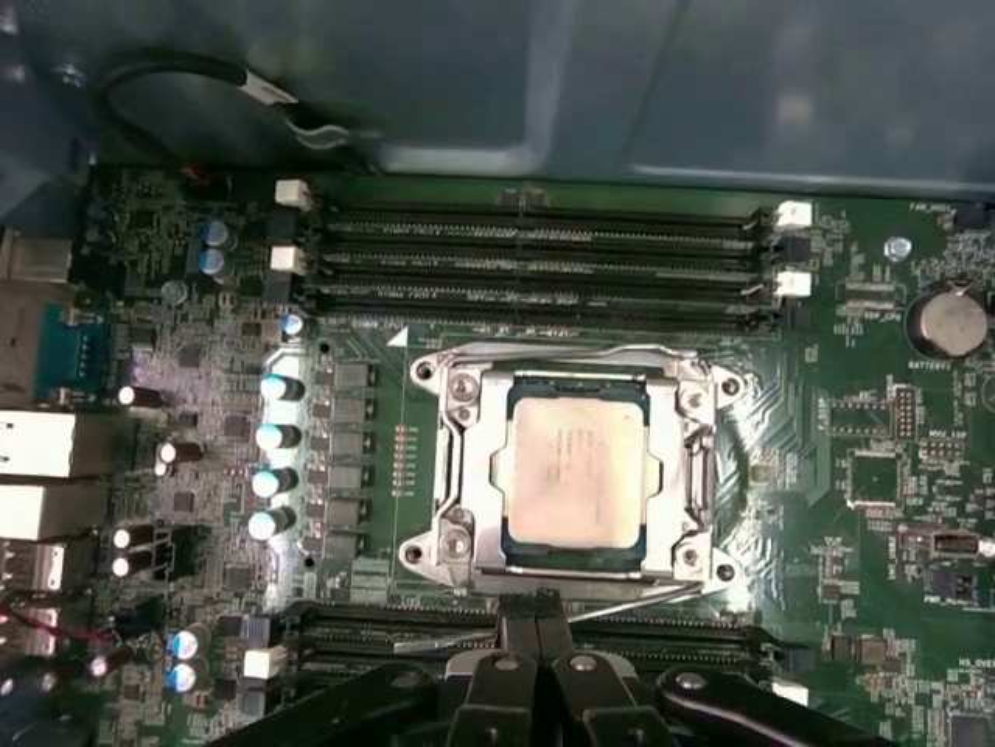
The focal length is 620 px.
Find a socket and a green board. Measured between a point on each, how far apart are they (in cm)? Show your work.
Socket: at (453, 469), depth: about 18.4 cm
Green board: at (871, 452), depth: about 18.7 cm
Offset across the image: about 12.8 cm
Depth offset = 18.7 - 18.4 = 0.3 cm
Straight-line distance = sqrt(offset across the image^2 + depth offset^2) = sqrt(12.8^2 + 0.3^2) = 12.8 cm
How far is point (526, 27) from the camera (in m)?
0.128
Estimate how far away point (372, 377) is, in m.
0.191
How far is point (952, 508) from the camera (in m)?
0.186
